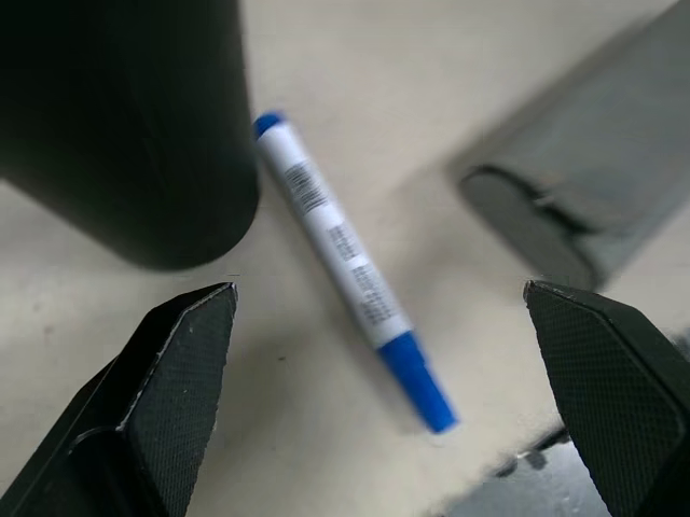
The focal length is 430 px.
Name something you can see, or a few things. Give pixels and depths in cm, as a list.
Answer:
- blue-capped marker [347, 274]: 14.7 cm

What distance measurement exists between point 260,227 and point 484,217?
0.086 metres

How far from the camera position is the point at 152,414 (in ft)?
0.203

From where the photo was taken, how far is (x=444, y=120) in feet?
0.598

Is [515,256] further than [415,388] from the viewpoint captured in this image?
Yes

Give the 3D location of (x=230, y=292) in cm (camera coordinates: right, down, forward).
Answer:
(-2.7, 0.7, 9.9)

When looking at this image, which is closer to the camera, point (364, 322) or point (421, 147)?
point (364, 322)

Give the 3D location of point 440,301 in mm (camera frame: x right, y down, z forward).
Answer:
(34, 14, 151)

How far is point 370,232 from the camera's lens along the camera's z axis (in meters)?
0.160

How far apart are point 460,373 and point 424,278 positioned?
3.5cm

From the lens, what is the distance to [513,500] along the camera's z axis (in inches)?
5.09

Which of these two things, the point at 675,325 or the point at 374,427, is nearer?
the point at 374,427

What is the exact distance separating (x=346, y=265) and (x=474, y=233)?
5.3 centimetres

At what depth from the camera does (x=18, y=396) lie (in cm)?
12.8

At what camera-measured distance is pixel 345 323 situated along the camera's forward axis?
0.482ft

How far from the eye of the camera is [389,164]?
0.172 metres

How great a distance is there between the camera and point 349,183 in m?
0.166

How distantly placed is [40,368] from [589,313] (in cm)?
15.3
